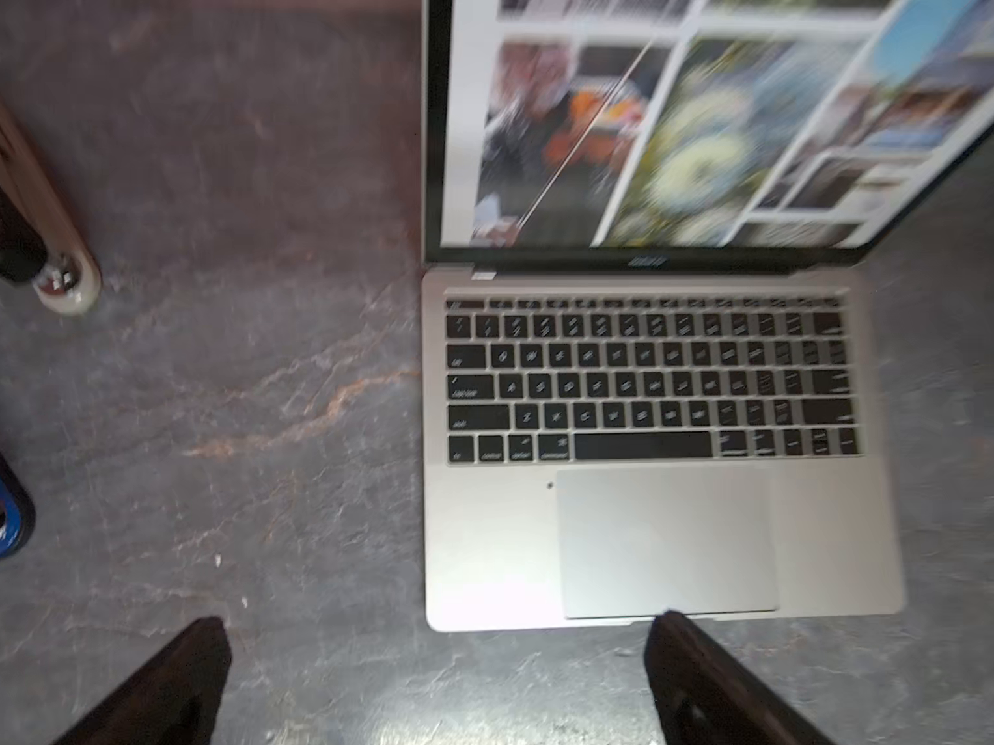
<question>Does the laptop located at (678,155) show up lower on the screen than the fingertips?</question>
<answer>No.</answer>
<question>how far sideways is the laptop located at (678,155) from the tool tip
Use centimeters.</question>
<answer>Probably 12.9 cm right.</answer>
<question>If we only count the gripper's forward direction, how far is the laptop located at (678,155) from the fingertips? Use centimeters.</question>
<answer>19.9 cm or so.</answer>
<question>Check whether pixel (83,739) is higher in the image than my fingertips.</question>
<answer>No.</answer>
